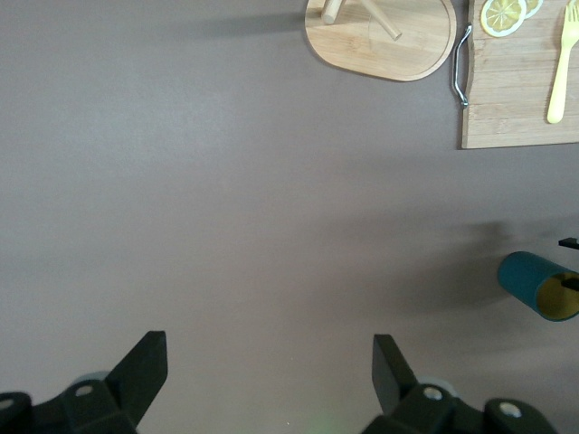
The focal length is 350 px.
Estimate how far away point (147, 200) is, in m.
0.553
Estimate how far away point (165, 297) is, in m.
0.590
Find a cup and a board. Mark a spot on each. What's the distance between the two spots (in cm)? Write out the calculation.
Cup: pixel (533, 280), depth ~ 52.1 cm
Board: pixel (517, 89), depth ~ 51.8 cm
Offset in the image plane ~ 28.7 cm
Depth offset = 52.1 - 51.8 = 0.3 cm
Total distance = sqrt(offset in the image plane**2 + depth offset**2) = sqrt(28.7**2 + 0.3**2) = 28.7 cm
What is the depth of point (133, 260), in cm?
57.4
